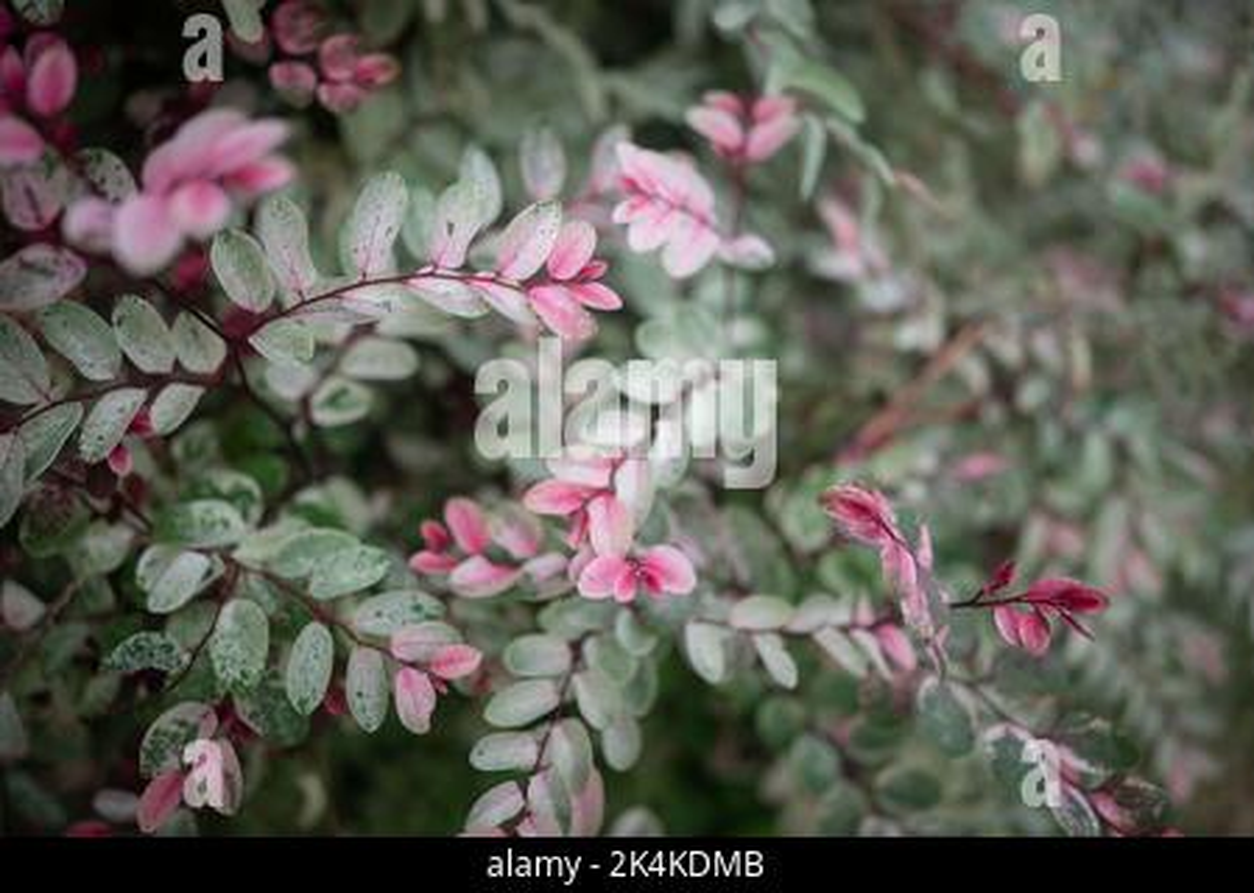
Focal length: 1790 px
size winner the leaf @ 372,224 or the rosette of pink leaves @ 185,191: The rosette of pink leaves.
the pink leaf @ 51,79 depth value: 14 in.
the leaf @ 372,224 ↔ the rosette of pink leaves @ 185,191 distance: 2 in.
